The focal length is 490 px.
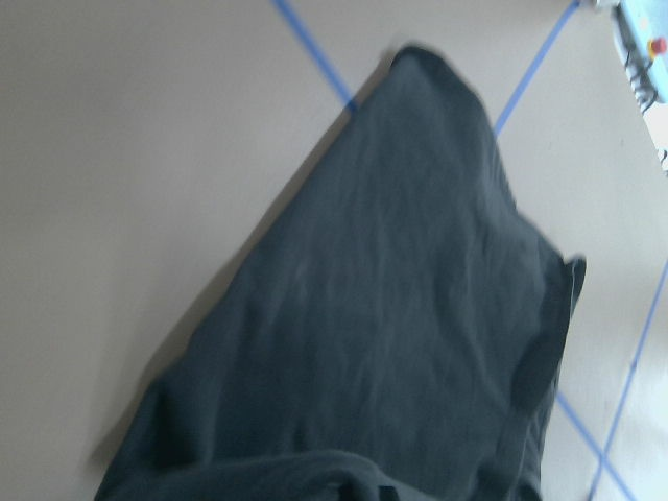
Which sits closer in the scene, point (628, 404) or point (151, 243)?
point (151, 243)

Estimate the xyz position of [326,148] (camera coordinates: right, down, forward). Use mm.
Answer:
(-6, -72, 332)

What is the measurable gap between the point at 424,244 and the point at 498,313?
11.8 centimetres

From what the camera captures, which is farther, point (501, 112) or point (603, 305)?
point (603, 305)

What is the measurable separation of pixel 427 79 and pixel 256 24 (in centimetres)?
14.7

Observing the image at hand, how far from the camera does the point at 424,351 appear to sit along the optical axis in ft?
1.26

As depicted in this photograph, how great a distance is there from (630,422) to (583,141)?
381 millimetres

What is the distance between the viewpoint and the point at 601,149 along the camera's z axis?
0.57 meters

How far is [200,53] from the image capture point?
10.92 inches

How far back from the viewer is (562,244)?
20.50 inches

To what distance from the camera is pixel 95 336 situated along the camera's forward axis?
0.25 metres

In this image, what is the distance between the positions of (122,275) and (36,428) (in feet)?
0.27

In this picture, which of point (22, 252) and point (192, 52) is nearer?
point (22, 252)

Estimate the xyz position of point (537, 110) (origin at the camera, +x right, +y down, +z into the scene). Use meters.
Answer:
(0.202, -0.143, 0.483)

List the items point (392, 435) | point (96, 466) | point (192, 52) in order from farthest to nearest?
point (392, 435)
point (192, 52)
point (96, 466)

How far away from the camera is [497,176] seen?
1.443 feet

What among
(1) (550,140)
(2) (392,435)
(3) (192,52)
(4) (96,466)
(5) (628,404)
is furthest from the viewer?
(5) (628,404)

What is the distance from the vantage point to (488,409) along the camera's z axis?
17.11 inches

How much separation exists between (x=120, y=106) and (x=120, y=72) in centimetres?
1.8

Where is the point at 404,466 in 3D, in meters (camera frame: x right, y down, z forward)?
(0.054, 0.163, 0.373)

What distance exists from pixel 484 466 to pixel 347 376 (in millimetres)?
193

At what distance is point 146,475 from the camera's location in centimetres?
25.5

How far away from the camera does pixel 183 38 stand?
271mm
